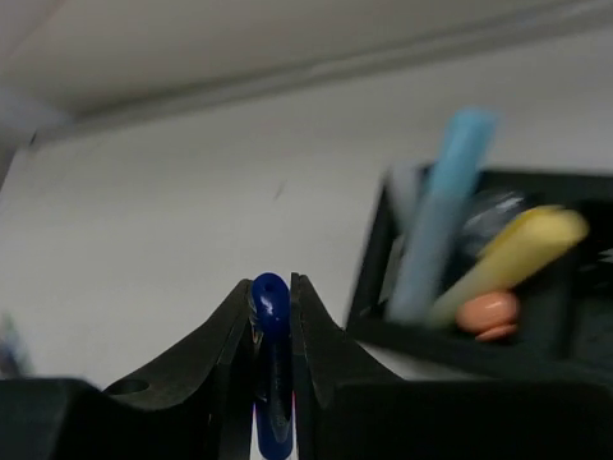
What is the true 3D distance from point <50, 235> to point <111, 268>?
The distance from point <50, 235> to point <111, 268> is 15.0 centimetres.

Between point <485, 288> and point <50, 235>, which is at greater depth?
Between point <485, 288> and point <50, 235>, the more distant from the lens is point <50, 235>.

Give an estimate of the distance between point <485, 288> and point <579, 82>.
As the crow flies, point <485, 288> to point <579, 82> is 24.9 centimetres.

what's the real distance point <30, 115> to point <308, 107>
Straight-line distance, point <30, 115> to point <308, 107>: 56.5 centimetres.

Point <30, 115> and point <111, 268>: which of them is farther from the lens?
In this photo, of point <30, 115> and point <111, 268>, the more distant one is point <30, 115>.

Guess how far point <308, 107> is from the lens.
The depth of point <308, 107> is 52.2 centimetres.

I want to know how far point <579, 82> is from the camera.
Along the camera's viewing axis, point <579, 82> is 39.2 centimetres out.

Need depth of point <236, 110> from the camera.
The estimated depth of point <236, 110> from the camera is 57.5 centimetres.

